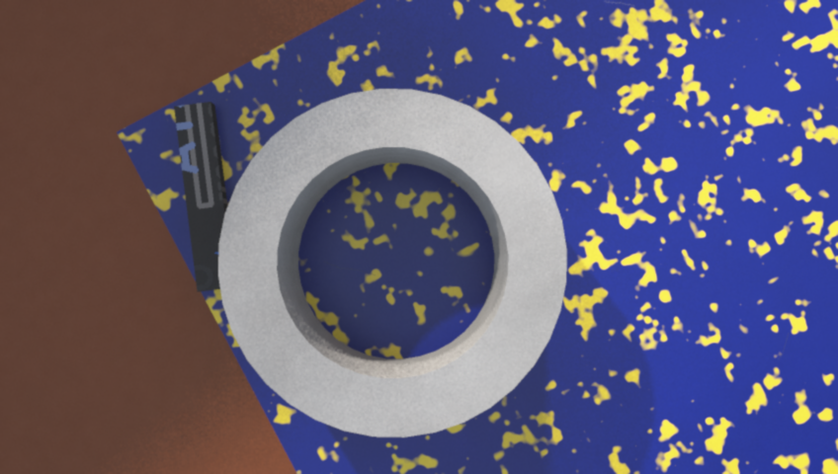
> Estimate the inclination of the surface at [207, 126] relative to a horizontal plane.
0 degrees
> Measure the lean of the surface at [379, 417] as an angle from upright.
90 degrees
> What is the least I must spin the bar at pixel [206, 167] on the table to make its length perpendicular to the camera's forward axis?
83 degrees
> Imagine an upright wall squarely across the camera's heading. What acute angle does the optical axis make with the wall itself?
1 degree
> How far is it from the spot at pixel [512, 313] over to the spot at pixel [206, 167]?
13.0 cm
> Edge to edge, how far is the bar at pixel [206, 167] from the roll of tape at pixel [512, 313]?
0.5 cm
